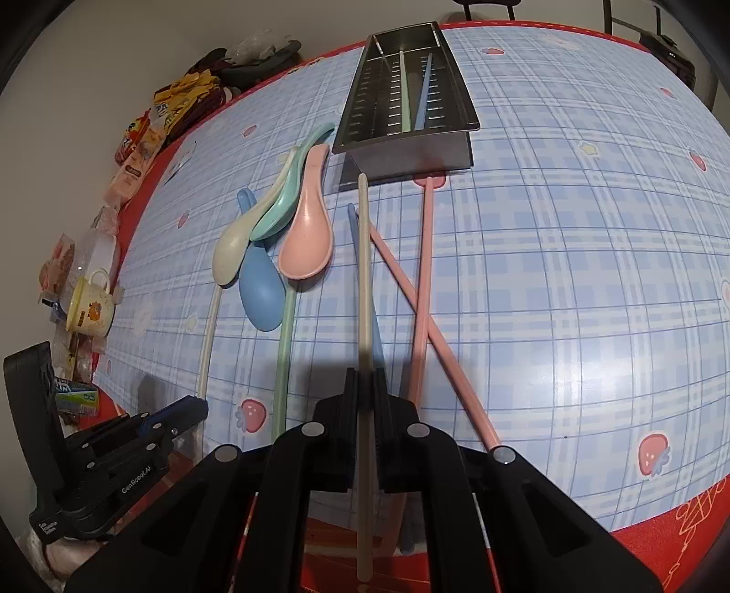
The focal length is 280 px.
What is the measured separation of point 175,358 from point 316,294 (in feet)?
0.564

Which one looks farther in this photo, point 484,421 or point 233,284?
point 233,284

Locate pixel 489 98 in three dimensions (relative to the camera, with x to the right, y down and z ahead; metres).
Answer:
(0.116, -0.189, 0.189)

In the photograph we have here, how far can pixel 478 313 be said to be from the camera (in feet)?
0.464

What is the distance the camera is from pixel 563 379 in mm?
112

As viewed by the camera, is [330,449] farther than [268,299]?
No

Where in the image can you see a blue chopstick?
(377, 338)

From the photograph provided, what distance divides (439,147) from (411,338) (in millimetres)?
122

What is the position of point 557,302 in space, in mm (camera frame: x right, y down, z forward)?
(104, -1, 125)

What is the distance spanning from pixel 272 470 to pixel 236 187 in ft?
1.017

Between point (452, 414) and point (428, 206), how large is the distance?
127mm

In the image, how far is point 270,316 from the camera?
18.5cm

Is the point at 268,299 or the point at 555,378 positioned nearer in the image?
the point at 555,378

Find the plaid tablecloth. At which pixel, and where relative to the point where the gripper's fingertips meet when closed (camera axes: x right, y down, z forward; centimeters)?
[570, 274], offset (11.5, -5.3, -0.4)

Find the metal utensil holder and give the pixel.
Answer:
[452,78]

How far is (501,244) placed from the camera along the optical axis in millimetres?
147

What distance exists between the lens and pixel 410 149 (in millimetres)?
162

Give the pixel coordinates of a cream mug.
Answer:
(91,306)

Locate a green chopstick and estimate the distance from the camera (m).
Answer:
(285, 347), 0.178 m

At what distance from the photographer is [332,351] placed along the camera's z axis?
167 millimetres

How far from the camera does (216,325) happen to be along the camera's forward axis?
0.710 feet

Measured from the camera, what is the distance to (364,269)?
0.155m
